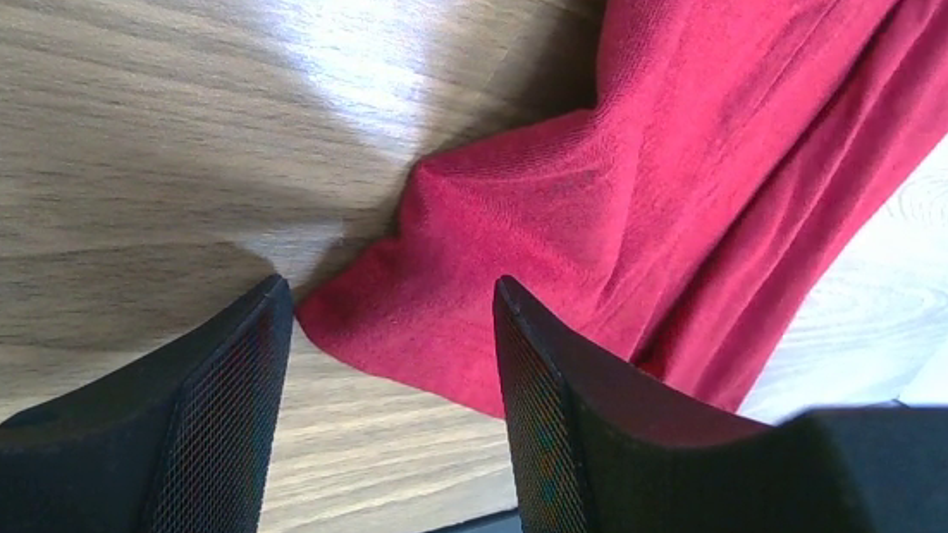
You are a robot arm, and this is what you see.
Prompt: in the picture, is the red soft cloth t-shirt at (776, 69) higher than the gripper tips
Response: Yes.

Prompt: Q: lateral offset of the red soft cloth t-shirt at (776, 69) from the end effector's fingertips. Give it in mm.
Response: For the red soft cloth t-shirt at (776, 69): 118 millimeters right.

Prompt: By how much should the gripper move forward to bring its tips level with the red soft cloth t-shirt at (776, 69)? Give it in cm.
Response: Looks like 8.3 centimeters.

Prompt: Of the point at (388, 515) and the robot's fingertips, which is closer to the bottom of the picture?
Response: The point at (388, 515) is nearer the bottom of the picture than the robot's fingertips.

